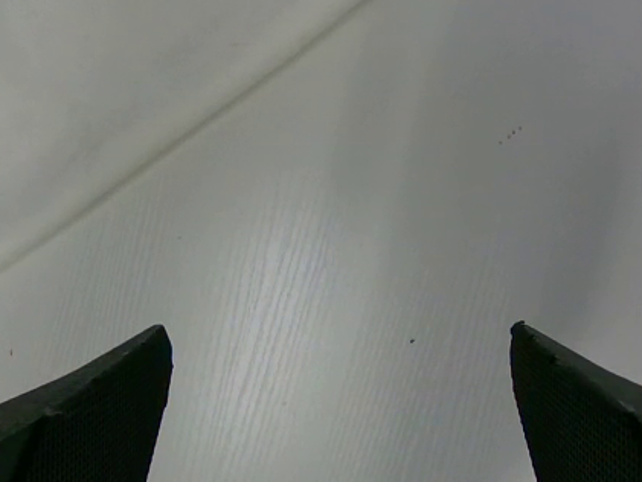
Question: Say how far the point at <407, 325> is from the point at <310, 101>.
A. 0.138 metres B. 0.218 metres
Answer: A

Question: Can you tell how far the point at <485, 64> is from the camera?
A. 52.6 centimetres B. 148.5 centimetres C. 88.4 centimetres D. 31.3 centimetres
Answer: D

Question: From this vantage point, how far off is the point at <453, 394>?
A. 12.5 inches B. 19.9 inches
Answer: A

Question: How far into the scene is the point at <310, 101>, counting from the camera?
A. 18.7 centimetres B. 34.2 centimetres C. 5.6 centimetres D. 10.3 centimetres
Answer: B

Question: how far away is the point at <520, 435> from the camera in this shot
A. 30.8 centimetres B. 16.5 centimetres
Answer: A

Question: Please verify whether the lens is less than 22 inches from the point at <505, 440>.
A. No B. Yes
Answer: B

